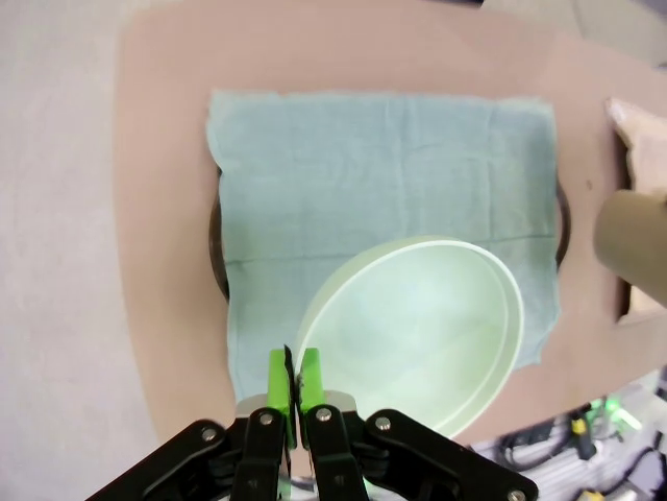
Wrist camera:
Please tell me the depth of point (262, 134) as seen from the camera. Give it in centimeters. 36.4 cm
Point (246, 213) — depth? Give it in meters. 0.377 m
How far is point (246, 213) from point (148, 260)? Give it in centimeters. 12.0 cm
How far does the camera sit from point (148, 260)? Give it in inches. 14.8 in
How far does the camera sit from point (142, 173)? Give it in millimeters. 365 mm
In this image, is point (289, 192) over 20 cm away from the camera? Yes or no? yes
